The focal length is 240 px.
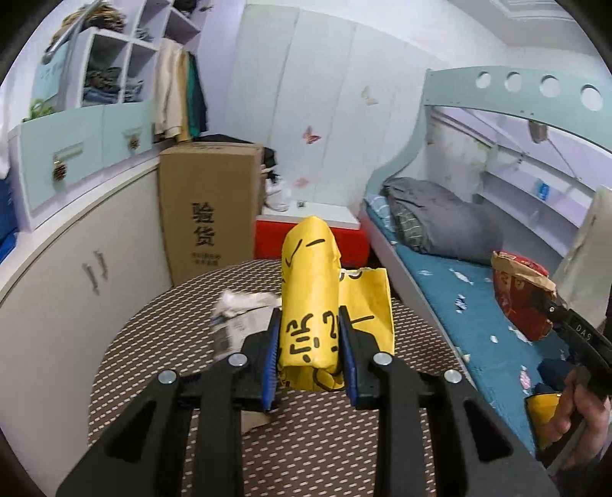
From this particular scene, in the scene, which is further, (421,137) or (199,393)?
(421,137)

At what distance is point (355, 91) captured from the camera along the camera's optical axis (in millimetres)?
1307

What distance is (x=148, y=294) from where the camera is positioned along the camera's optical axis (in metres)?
0.885

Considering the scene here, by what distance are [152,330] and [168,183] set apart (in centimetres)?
79.7

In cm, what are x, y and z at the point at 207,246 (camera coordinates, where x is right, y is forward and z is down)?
(-48.0, 105.3, -3.9)

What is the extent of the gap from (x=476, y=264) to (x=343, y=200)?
43.20 inches

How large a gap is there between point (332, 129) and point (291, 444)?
1668mm

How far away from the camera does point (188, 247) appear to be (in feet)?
3.411

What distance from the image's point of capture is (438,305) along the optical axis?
89.5cm

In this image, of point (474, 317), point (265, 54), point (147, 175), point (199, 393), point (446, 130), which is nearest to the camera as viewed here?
point (199, 393)

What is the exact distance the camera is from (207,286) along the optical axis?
1.280 feet

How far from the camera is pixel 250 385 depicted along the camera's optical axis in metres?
0.066

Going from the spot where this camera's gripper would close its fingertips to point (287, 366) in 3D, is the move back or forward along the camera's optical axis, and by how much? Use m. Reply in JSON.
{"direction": "back", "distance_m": 0.045}

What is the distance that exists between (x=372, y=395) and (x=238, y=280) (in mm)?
389

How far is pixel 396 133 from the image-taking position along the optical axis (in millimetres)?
1488

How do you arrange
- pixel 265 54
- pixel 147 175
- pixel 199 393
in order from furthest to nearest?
pixel 265 54, pixel 147 175, pixel 199 393

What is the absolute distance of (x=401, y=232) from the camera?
1306 millimetres

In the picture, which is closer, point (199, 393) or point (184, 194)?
point (199, 393)

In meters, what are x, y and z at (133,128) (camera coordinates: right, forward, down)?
(-0.706, 0.650, -0.513)

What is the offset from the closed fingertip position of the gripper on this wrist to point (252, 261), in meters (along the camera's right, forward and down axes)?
(-0.114, 0.350, -0.022)

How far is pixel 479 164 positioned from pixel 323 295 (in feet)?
7.715

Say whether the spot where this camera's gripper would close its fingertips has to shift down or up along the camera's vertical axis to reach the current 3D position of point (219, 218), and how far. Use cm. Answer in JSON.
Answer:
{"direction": "up", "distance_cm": 19.8}

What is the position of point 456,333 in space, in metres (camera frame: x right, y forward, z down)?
(0.588, 0.754, 0.311)

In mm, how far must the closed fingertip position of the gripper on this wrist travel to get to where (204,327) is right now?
252

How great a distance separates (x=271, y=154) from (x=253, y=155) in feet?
1.965

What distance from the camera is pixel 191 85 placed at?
0.848m

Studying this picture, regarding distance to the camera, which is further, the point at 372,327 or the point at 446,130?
the point at 446,130
